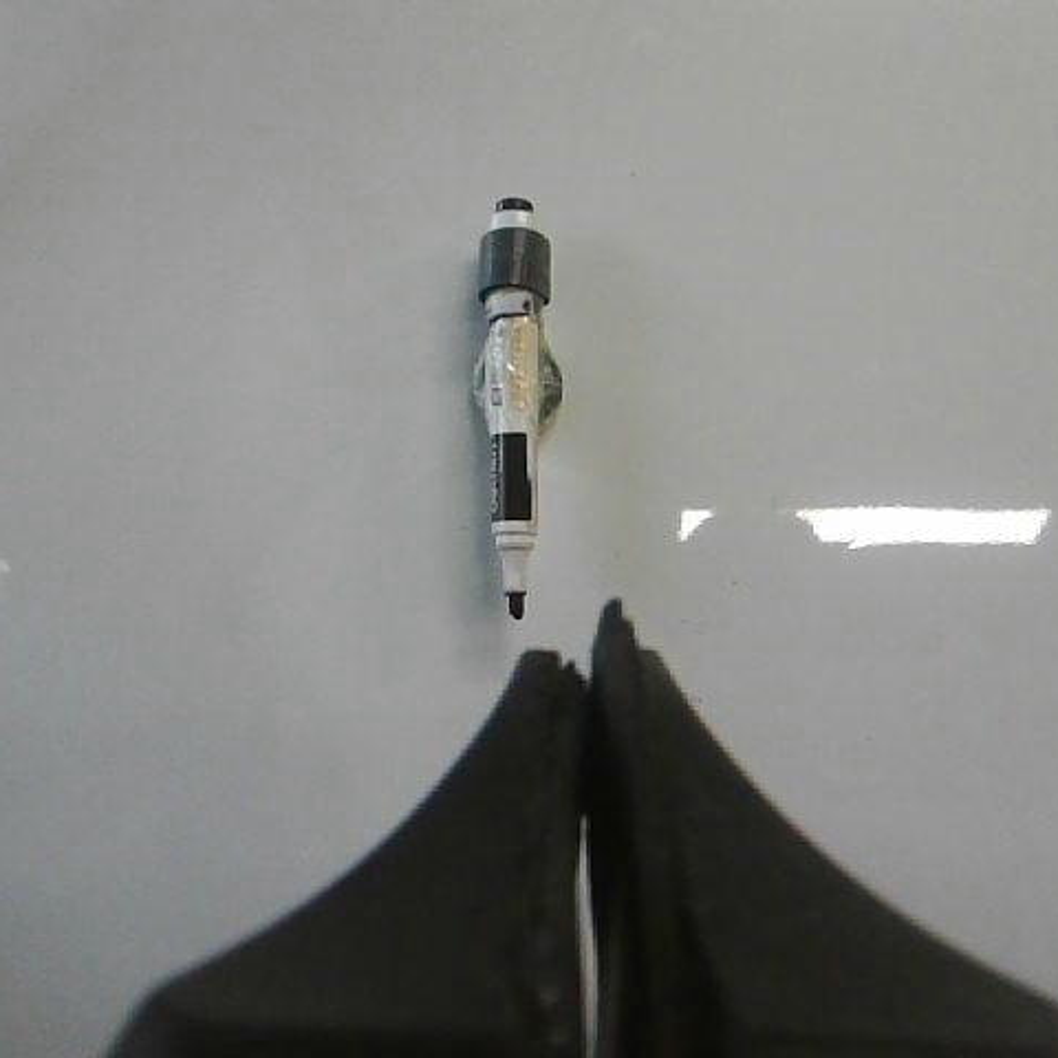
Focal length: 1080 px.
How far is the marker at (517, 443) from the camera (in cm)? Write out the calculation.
Actual size ≈ 13.8 cm
Edges: (517, 199), (517, 618)
Apparent size = 618 - 199 = 419 px
Distance from the camera = focal length * actual size / apparent size = 1080 * 13.8 / 419 = 35.6 cm
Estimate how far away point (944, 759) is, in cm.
35.3
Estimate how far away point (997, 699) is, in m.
0.355
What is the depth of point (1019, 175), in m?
0.380
